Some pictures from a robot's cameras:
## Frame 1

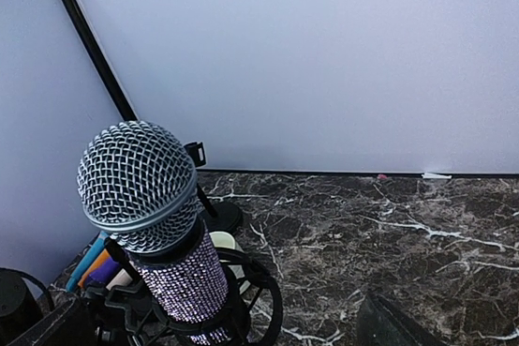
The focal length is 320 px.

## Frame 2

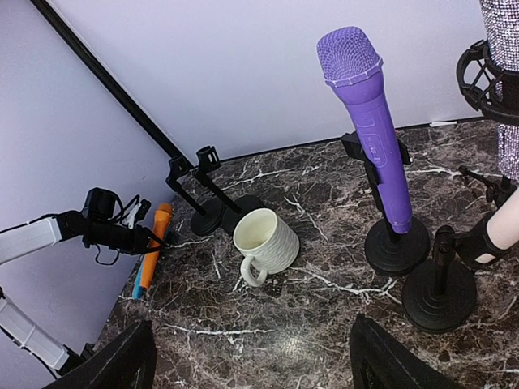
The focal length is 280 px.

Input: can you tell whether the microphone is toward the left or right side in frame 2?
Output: right
